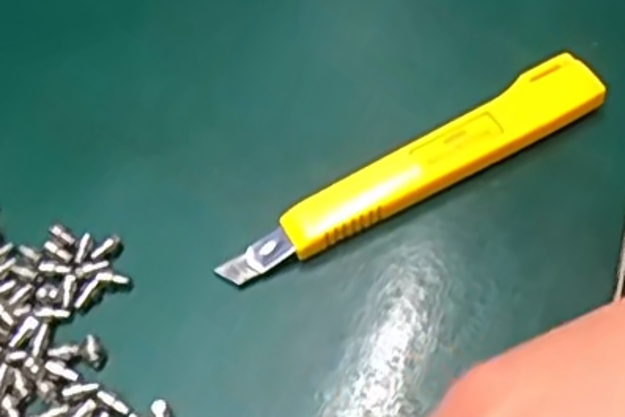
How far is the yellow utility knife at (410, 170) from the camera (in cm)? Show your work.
Edge pixels: (218, 276), (594, 72)
Real span parallel to the image plane ~ 13.6 cm
Span in the image = sqrt((594 - 218)**2 + (276 - 72)**2) = 428 px
Focal length ~ 890 px
Depth = focal length * real span / span in the image = 890 * 13.6 / 428 = 28.3 cm
